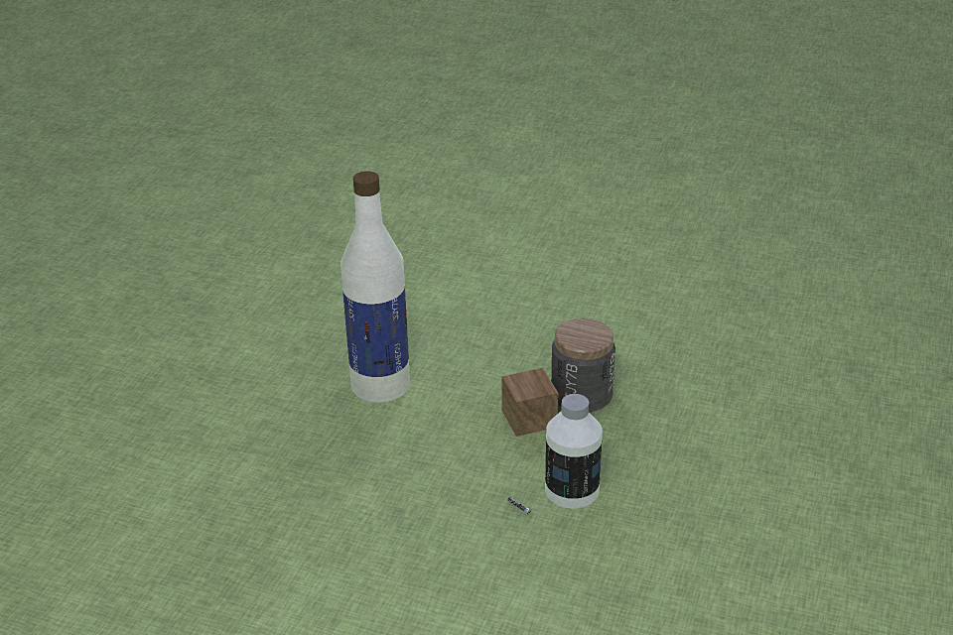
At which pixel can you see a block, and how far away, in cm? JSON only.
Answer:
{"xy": [528, 401], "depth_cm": 156.3}

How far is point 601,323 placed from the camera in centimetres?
161.3

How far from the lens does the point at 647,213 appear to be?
202.4cm

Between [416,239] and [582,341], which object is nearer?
[582,341]

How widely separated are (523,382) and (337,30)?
1293 millimetres

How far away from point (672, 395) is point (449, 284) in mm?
389

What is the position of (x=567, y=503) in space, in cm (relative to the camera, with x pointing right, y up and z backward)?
(10.3, -21.1, -148.0)

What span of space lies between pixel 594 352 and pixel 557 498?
0.192 meters

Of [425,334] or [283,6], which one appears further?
[283,6]

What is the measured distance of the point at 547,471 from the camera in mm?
1479

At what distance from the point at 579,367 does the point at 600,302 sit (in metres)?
0.266

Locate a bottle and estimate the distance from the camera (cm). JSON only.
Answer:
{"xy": [573, 454], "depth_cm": 143.8}

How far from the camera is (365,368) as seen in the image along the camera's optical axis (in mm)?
1620

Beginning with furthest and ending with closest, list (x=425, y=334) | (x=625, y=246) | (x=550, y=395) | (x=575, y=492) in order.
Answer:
(x=625, y=246)
(x=425, y=334)
(x=550, y=395)
(x=575, y=492)

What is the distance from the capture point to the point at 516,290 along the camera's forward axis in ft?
6.080

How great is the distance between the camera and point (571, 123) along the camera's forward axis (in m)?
2.284

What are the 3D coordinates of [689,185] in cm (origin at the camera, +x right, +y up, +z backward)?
(34.2, 21.3, -209.7)

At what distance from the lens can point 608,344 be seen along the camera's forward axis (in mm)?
1579

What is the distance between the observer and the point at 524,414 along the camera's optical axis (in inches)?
61.92
